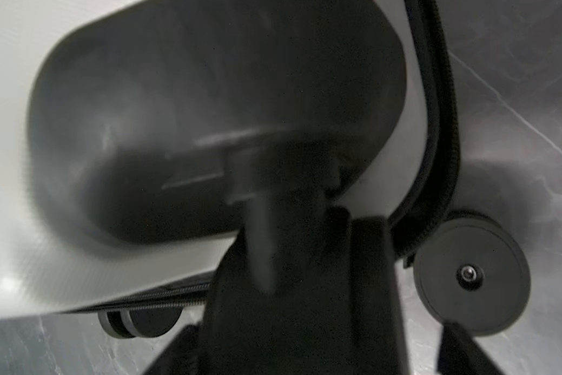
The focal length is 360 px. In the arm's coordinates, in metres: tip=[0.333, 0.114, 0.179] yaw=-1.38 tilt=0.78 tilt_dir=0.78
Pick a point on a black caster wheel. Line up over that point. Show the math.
Black caster wheel: at (281, 355)
Where the gripper would land: (313, 342)
Error right in the image ≈ 0.003 m
Error up in the image ≈ 0.005 m (measured parallel to the ground, though from here the point appears below the landing spot)
Image right, in the arm's axes = (cos(yaw), sin(yaw)) = (cos(-1.38), sin(-1.38)) = (0.190, -0.982)
Image up, in the arm's axes = (-sin(yaw), cos(yaw)) = (0.982, 0.190)
Move = error right · image right + error up · image up = 0.003 · (0.190, -0.982) + 0.005 · (0.982, 0.190) = (0.005, -0.002) m
Target = tip + move = (0.333, 0.114) + (0.005, -0.002) = (0.338, 0.112) m
Length of the move = √(0.005² + (-0.002)²) = 0.005 m
Lined up to begin with (within 0.02 m)? 0.005 < 0.02, so yes
